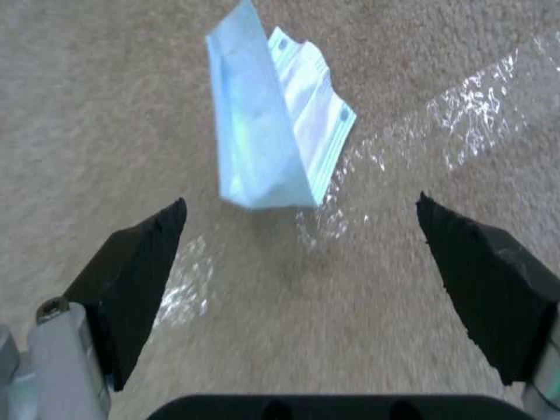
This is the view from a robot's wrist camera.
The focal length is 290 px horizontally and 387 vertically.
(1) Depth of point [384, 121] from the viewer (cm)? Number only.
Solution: 19.4
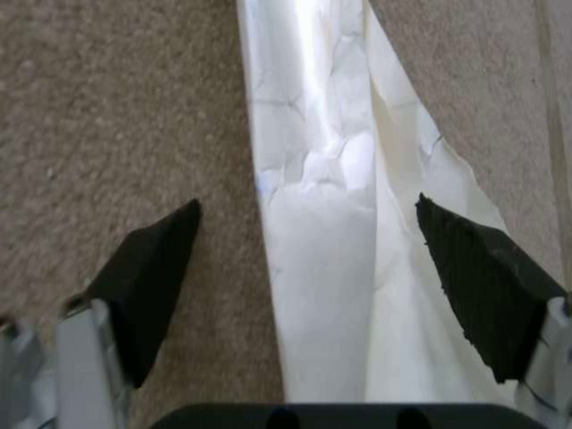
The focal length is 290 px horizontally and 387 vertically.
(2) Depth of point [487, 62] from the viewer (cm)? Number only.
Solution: 23.8
